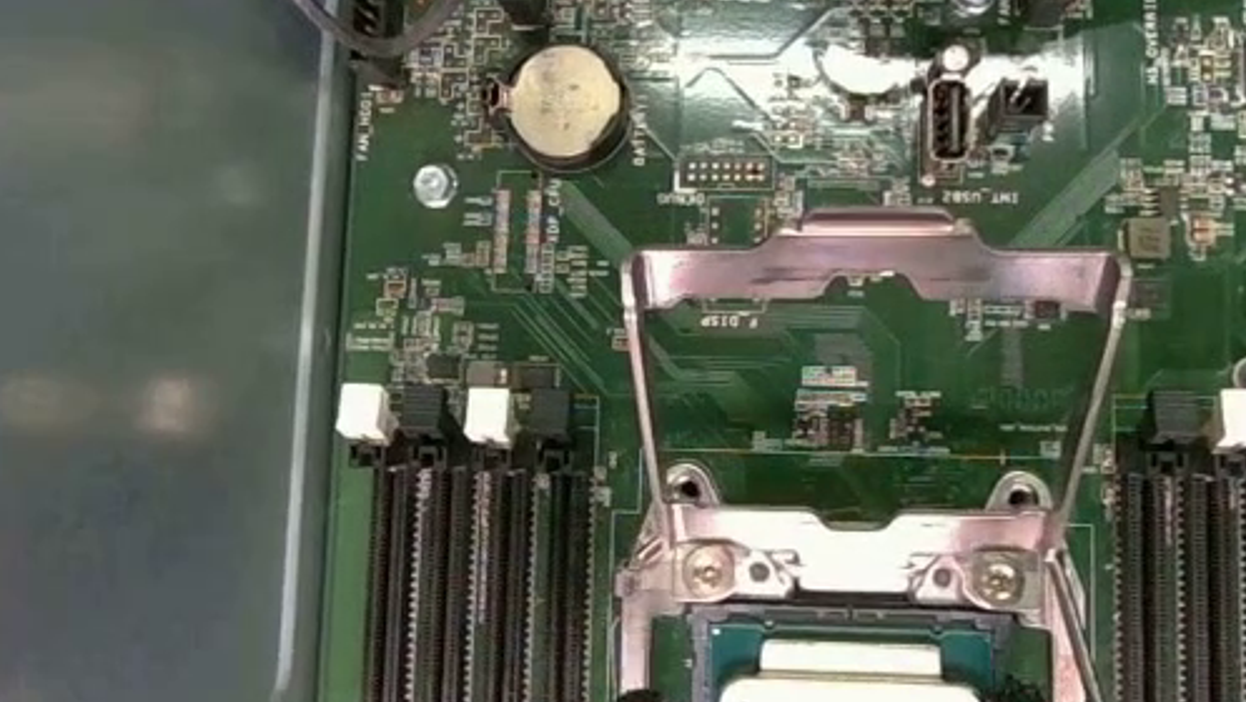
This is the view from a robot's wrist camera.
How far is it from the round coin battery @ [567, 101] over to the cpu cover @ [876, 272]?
6.1 cm
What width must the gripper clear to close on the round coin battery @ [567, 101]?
2.2 cm
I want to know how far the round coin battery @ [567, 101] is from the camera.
17.2 cm
